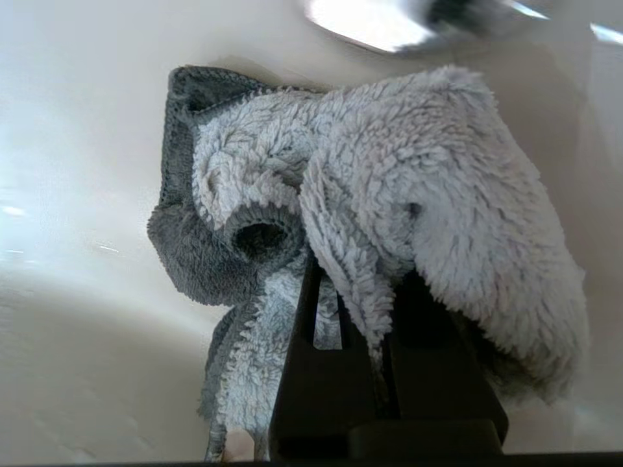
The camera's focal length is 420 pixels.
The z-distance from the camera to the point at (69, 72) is 0.141 meters.
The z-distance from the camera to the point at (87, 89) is 0.143 meters.
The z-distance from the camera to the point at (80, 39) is 0.135 meters.
